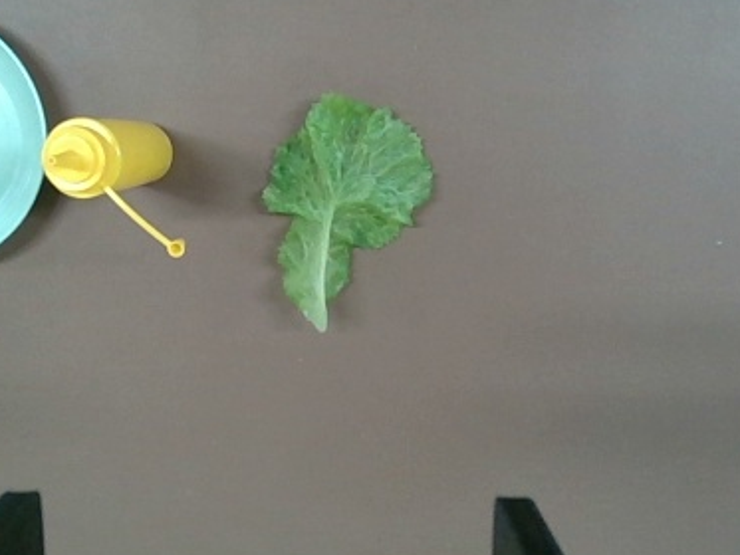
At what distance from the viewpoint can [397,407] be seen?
2.051 feet

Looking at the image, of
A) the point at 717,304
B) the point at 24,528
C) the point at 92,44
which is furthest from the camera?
the point at 717,304

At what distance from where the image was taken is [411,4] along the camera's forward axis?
0.563 meters

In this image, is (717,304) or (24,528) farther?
(717,304)

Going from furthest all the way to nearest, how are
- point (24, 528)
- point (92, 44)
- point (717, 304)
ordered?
point (717, 304) > point (92, 44) > point (24, 528)

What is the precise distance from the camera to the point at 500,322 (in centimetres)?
61.3

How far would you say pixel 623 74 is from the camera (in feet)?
1.891

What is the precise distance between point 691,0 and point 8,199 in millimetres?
535

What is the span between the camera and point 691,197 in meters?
0.596

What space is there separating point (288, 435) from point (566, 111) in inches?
13.17

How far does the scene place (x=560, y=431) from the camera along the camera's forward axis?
631mm

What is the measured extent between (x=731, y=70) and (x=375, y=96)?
0.870 feet

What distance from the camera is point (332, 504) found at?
641 millimetres

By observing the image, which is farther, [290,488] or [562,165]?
[290,488]

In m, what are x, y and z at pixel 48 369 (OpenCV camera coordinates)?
(-0.261, 0.075, 0.612)

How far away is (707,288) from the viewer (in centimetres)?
61.0

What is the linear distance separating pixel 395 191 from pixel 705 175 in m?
0.236

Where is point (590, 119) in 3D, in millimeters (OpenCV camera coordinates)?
(166, -120, 583)

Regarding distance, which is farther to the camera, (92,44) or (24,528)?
(92,44)

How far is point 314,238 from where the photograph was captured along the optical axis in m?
0.576

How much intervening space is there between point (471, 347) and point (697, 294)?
7.07 inches

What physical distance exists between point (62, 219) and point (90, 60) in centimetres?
12.5

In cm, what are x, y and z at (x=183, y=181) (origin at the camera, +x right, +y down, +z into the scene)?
(-14.5, -7.5, 58.5)
